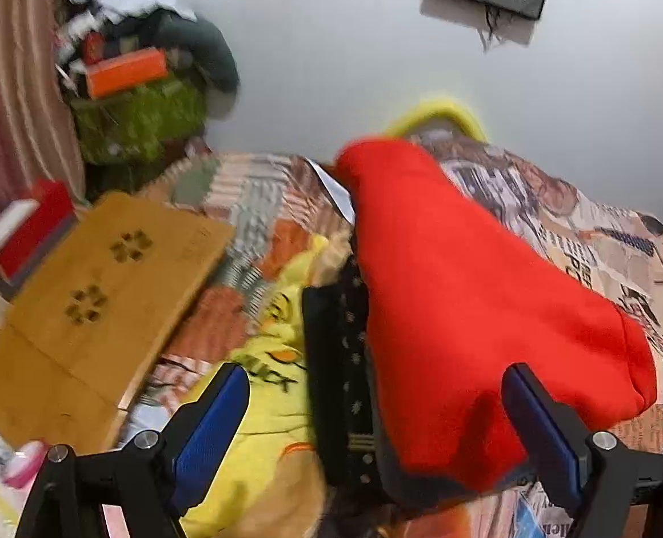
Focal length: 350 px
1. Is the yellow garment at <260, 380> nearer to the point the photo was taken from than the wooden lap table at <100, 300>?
Yes.
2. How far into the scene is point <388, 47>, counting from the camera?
109.8 cm from the camera.
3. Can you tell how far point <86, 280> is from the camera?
It's roughly 48.6 cm from the lens.
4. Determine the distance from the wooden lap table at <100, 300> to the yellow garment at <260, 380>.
roughly 32.6 cm
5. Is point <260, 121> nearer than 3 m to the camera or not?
Yes.
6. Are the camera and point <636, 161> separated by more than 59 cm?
Yes.
